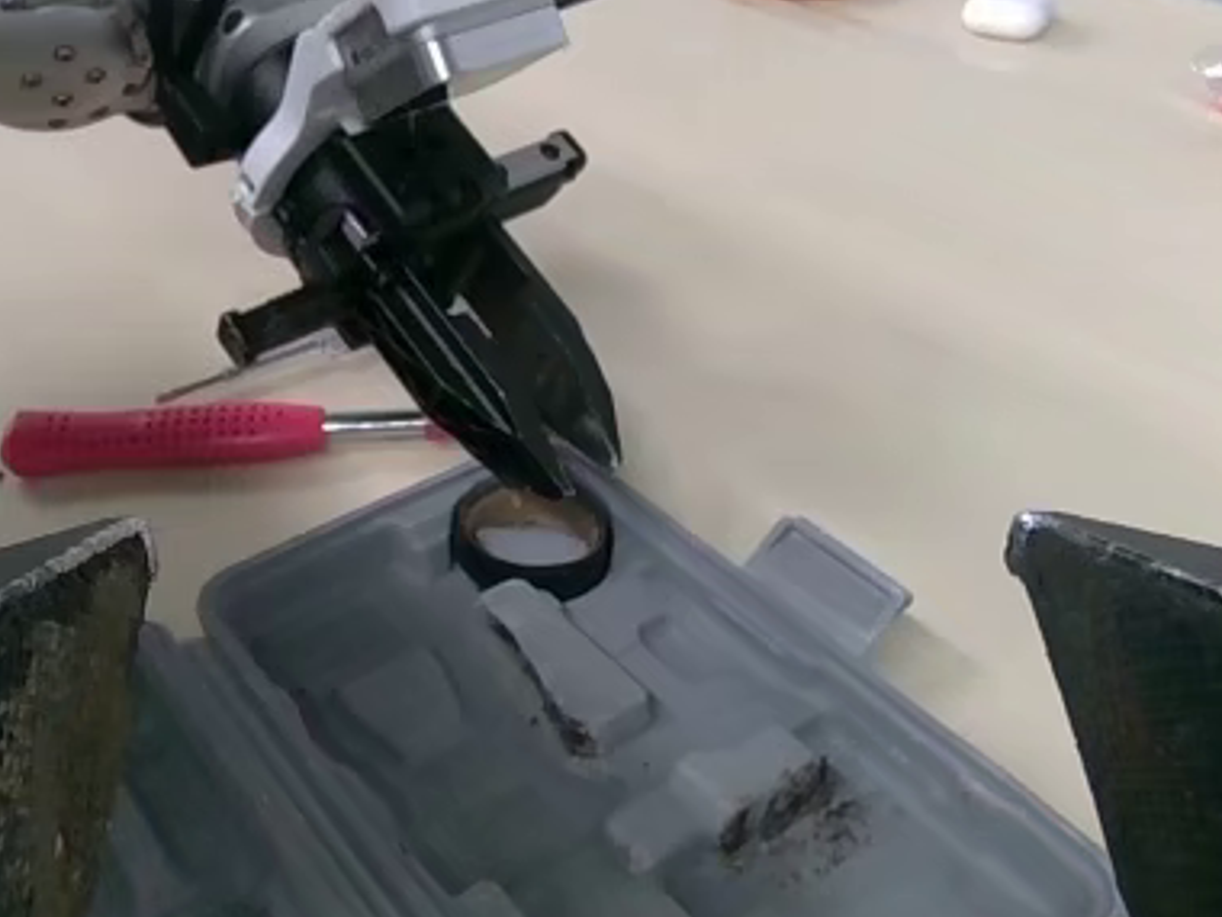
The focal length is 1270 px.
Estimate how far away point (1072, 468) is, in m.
0.38
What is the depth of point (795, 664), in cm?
30.7
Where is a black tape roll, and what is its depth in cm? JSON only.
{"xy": [493, 506], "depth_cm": 34.5}
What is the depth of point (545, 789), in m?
0.28
